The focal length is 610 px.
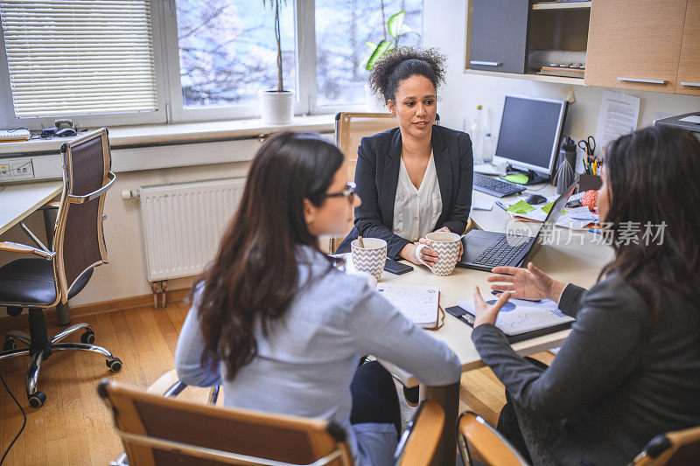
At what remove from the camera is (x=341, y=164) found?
1148mm

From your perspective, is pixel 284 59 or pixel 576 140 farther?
pixel 284 59

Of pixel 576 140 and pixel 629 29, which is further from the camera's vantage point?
pixel 576 140

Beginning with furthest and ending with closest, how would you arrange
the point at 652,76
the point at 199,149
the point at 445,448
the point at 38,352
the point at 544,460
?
1. the point at 199,149
2. the point at 38,352
3. the point at 652,76
4. the point at 445,448
5. the point at 544,460

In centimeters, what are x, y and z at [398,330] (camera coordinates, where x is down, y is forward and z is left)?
(18, 112, -9)

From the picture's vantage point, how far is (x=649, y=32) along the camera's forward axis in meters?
2.04

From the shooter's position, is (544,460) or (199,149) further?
(199,149)

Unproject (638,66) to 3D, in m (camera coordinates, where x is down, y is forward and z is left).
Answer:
(-0.58, 2.10, -1.00)

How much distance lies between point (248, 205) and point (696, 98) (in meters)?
2.00

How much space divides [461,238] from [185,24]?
2.22m

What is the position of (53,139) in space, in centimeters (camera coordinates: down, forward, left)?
(-45, 291, 142)

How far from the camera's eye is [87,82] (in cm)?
319

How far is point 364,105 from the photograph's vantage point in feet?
12.5

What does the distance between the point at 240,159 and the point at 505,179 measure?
4.71 ft

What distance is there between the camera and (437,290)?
1.59 metres

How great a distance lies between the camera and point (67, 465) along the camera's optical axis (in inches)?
84.0

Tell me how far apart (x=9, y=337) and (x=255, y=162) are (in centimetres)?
227

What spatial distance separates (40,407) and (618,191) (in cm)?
235

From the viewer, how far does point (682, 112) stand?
238cm

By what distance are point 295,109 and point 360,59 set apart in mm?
527

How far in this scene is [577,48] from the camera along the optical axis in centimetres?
279

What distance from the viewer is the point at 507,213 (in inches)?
95.1

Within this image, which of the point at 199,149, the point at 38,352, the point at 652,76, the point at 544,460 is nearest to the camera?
the point at 544,460
